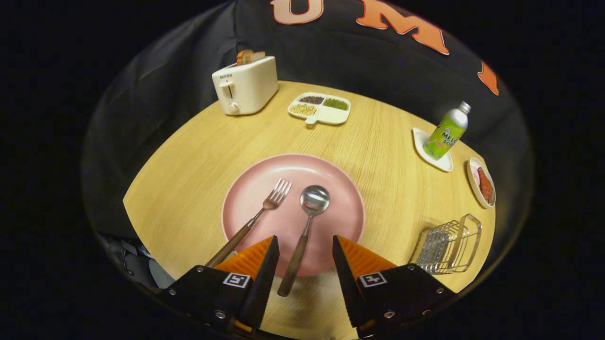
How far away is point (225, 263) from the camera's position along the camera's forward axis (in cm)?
8.7

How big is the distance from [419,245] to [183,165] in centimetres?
52.0

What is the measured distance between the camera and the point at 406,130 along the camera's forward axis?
37.1 cm

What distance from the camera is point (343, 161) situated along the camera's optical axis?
297mm

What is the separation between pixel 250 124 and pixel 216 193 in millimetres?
224

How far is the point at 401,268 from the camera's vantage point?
0.067 meters

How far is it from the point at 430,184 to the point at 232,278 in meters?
0.380

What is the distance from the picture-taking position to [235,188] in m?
0.227

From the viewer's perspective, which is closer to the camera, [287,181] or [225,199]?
[225,199]

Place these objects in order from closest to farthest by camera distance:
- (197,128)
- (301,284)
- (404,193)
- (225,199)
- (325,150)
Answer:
(301,284), (225,199), (404,193), (325,150), (197,128)

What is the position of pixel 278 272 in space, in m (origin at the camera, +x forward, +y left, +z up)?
(0.163, 0.036, -0.144)

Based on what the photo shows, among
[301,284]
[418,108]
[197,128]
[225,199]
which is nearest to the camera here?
[301,284]

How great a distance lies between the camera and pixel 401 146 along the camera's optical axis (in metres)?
0.328

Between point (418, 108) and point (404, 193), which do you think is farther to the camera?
point (418, 108)

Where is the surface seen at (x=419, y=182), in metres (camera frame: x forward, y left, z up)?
(0.266, -0.241, -0.016)

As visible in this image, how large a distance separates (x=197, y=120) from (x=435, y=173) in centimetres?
73.2

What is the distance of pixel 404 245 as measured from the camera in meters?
0.195

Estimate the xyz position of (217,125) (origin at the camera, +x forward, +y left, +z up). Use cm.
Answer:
(36.9, 25.3, 16.6)

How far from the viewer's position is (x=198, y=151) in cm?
31.5

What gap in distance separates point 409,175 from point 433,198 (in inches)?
3.24

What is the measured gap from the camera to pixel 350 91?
563 mm

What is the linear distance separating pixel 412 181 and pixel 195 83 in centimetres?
113.3

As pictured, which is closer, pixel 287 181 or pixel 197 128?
pixel 287 181
